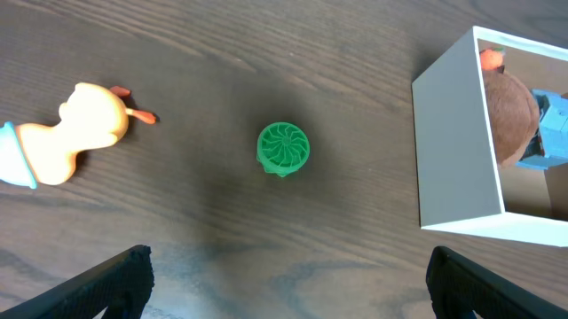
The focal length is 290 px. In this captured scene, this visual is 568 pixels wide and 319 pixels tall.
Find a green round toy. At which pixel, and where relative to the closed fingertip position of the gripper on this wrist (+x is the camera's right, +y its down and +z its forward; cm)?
[283,148], offset (-0.2, -4.5, 18.3)

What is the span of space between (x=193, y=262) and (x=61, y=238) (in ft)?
0.36

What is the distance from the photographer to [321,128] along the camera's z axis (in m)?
0.32

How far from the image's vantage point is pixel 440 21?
1.380 feet

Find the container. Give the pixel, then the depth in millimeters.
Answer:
(457, 151), 270 millimeters

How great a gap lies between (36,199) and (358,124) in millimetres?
320

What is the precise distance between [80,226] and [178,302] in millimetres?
107

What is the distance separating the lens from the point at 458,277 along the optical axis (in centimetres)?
7.8

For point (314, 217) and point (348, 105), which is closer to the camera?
point (314, 217)

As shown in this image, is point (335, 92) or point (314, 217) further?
point (335, 92)

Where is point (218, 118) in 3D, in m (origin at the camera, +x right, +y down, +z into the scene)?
(-0.071, -0.044, 0.303)

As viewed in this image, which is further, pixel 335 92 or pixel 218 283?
pixel 335 92

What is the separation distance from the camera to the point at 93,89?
24.1 cm

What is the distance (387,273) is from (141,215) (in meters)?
0.24

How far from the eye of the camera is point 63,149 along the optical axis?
23.4 cm

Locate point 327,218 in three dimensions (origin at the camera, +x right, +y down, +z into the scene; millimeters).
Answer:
(42, 59, 293)

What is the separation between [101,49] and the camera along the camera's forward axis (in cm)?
30.1

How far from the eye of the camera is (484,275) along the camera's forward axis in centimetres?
7.2

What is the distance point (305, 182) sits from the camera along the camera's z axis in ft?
0.98

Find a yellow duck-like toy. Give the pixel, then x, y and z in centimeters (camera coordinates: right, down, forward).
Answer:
[84,128], at (-16.7, -2.6, 23.6)
